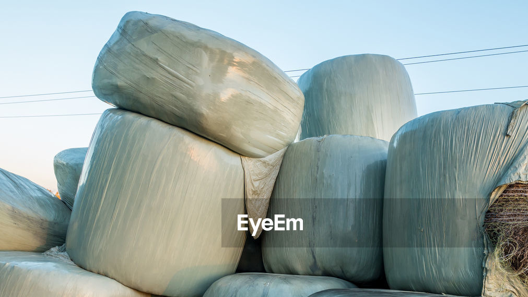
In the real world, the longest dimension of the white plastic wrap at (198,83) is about 4.5ft.
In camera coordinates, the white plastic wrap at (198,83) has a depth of 12.1ft.
